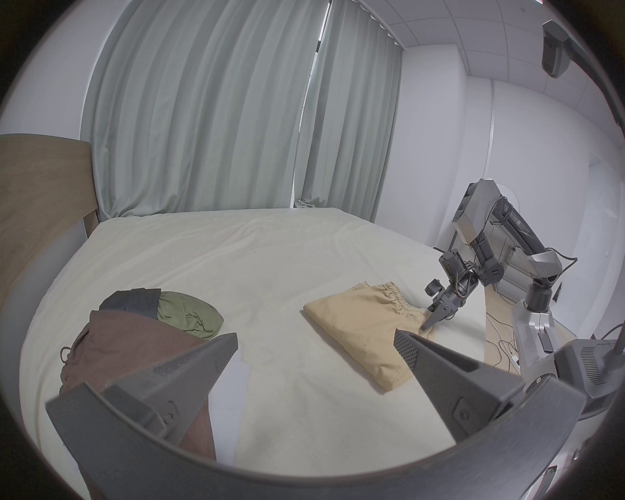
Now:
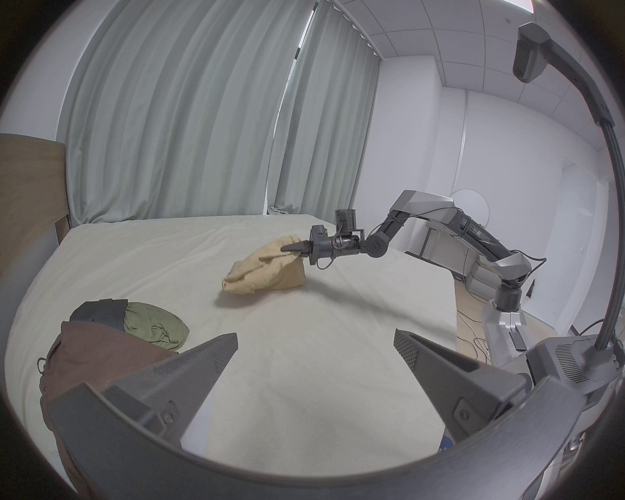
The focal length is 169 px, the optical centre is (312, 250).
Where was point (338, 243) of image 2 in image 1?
moved
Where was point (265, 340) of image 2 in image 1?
[299, 331]
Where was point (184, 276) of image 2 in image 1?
[217, 267]
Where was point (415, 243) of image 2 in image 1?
[443, 239]
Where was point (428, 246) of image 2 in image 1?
[456, 243]
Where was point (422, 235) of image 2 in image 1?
[450, 232]
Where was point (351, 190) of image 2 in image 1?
[377, 183]
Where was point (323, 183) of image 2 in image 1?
[349, 176]
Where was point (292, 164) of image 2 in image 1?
[318, 157]
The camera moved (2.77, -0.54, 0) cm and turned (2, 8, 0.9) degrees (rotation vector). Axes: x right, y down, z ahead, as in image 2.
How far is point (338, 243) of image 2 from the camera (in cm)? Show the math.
Same point in image 1: it moved, so can't triangulate
Estimated depth ≈ 44.0 cm
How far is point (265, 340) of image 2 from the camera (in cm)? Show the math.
Same point in image 1: (299, 331)
Lens distortion: too large to triangulate
Estimated depth ≈ 31.3 cm
